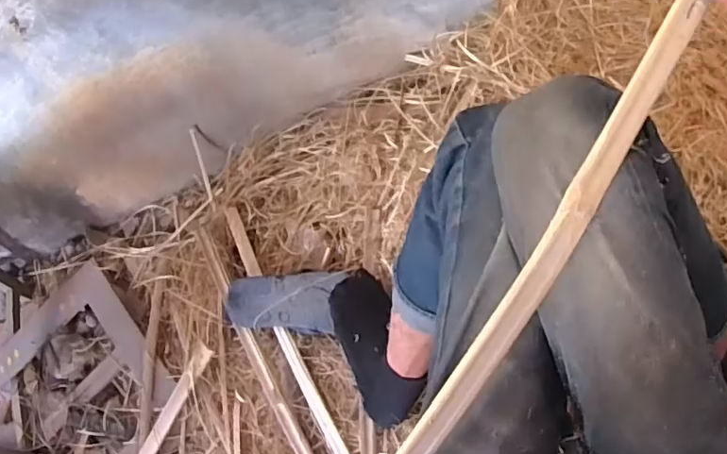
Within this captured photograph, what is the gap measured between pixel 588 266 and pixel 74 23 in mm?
736

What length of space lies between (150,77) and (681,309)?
816 mm

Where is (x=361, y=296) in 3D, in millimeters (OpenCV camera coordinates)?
(-7, 106, 896)

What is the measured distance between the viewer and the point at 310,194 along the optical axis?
1.029 metres

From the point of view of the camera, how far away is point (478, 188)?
21.00 inches

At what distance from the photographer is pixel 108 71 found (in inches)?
32.91

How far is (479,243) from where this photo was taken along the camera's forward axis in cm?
51.5

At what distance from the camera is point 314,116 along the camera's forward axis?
105.5cm

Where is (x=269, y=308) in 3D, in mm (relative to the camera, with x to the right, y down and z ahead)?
(-156, 134, 942)

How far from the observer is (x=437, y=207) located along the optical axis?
0.590 meters

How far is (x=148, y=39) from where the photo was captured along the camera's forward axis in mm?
810

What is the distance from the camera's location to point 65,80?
0.817m

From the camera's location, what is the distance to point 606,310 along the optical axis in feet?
1.314

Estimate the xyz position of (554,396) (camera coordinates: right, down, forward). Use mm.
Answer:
(163, 160, 499)
